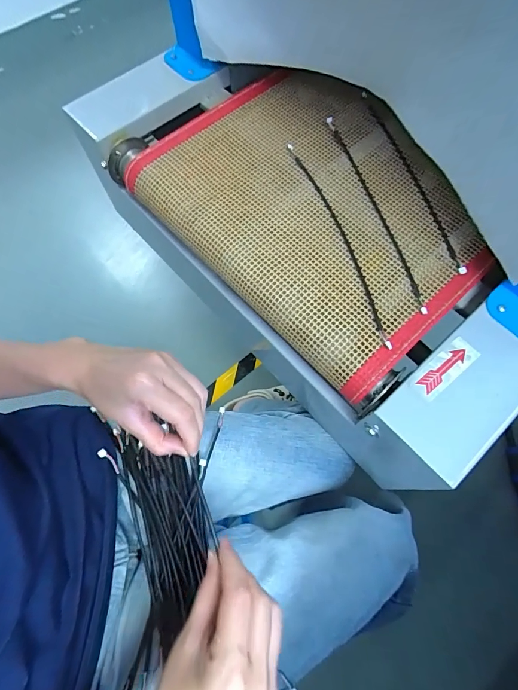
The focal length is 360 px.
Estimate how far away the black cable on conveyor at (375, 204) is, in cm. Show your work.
Opposite edges: (329, 116), (426, 313)
Actual size ≈ 25.2 cm
Size in the image = √((426 - 329)² + (313 - 116)²) = 220 px
Depth = focal length · actual size / size in the image = 360 · 25.2 / 220 = 41.2 cm
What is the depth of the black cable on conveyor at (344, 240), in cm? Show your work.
Opposite edges: (291, 143), (387, 338)
Actual size ≈ 24.1 cm
Size in the image = √((387 - 291)² + (338 - 143)²) = 217 px
Depth = focal length · actual size / size in the image = 360 · 24.1 / 217 = 40.0 cm
